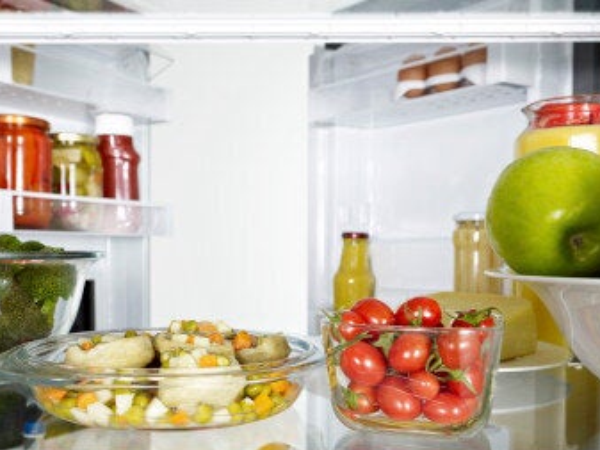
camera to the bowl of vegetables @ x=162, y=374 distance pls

559 mm

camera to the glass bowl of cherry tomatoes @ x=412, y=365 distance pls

551 mm

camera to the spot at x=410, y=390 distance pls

551 mm

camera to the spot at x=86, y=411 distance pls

572 mm

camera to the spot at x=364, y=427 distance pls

566 mm

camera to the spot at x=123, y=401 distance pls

569 mm

